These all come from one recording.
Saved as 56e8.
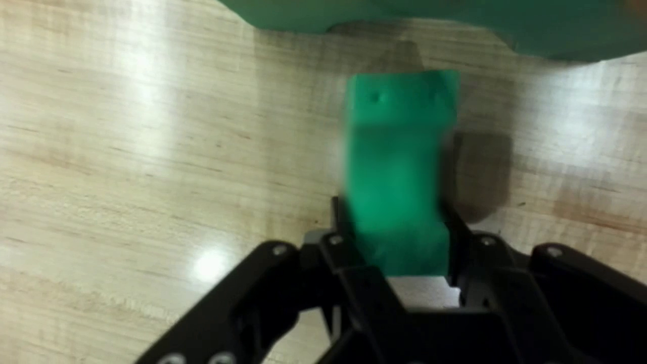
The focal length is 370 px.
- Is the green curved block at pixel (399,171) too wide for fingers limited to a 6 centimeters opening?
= No
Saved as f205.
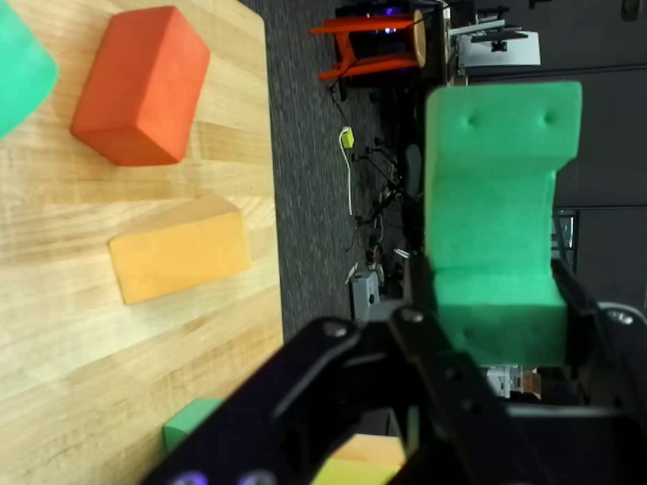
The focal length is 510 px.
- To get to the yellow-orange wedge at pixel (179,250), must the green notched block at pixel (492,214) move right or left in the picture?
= left
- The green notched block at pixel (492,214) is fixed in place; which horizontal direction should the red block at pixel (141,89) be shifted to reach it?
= right
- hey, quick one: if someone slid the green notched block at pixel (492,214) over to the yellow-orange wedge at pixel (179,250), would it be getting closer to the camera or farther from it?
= farther
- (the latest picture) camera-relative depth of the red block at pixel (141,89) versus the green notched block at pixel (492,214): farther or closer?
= farther
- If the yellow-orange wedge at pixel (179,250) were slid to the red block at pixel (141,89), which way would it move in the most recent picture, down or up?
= up
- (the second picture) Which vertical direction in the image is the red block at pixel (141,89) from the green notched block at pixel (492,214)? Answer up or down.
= up
